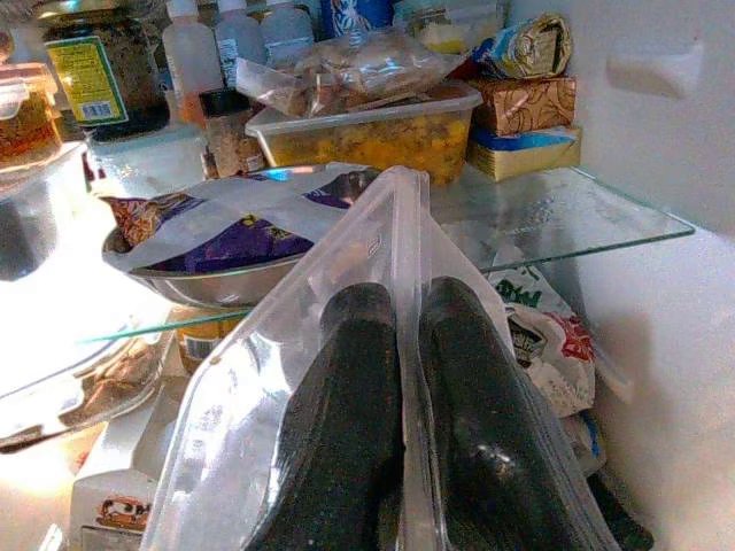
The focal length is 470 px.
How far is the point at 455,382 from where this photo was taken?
0.215 feet

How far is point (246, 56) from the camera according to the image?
0.420m

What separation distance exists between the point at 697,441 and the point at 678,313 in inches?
3.07

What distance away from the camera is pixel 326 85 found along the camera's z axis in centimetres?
33.8

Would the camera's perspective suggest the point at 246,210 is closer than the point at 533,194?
Yes

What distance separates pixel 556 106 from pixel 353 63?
165 mm

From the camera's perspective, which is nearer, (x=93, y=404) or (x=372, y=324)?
(x=372, y=324)

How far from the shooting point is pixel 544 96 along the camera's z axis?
37.0 centimetres

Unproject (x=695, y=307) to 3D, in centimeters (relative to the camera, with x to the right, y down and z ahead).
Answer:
(18.8, 2.2, 26.7)

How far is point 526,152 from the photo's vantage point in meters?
0.375

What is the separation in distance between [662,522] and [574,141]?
0.937ft

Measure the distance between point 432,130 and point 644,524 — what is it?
0.330m

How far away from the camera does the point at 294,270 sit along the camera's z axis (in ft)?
0.530

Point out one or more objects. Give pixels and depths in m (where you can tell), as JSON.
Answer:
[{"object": "metal bowl", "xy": [195, 282], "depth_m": 0.201}, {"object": "dark jar", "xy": [92, 76], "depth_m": 0.324}, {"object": "clear plastic container", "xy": [365, 142]}, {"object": "glass shelf", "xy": [550, 218]}]

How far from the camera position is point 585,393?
0.325m

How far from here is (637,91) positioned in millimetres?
289

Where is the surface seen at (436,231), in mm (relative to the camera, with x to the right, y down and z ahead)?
(18, -10, 119)

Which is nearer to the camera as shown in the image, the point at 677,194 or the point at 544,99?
the point at 677,194
